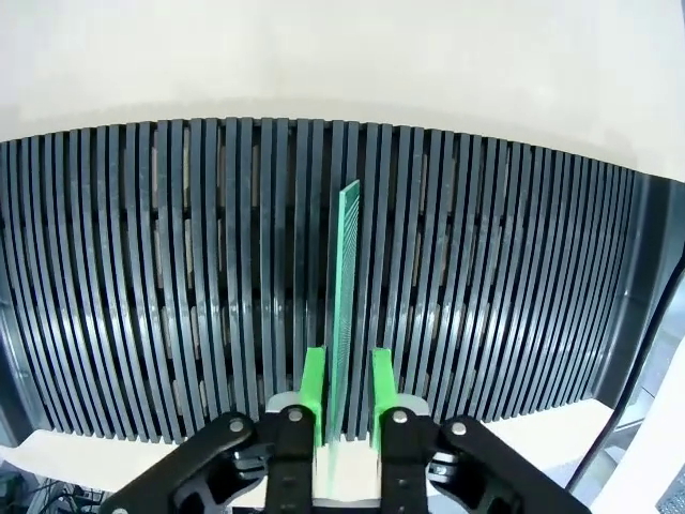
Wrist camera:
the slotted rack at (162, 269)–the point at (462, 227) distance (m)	0.152
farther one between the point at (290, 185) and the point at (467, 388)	point at (467, 388)
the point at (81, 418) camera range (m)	0.184
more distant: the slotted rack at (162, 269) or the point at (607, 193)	point at (607, 193)
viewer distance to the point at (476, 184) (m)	0.183
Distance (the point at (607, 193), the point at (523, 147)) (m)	0.077
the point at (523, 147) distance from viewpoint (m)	0.183
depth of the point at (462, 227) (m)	0.193
